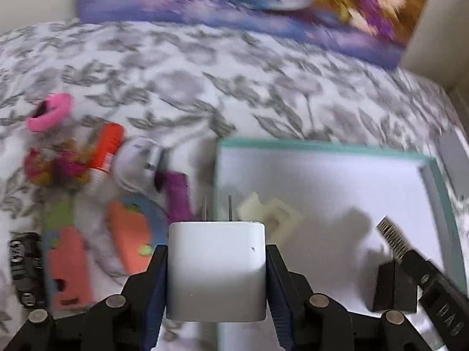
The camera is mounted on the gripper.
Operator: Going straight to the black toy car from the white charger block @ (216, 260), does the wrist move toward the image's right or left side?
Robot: left
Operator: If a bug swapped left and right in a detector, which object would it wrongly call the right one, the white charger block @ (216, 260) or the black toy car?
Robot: the black toy car
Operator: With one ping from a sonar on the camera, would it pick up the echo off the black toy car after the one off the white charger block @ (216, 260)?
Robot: yes
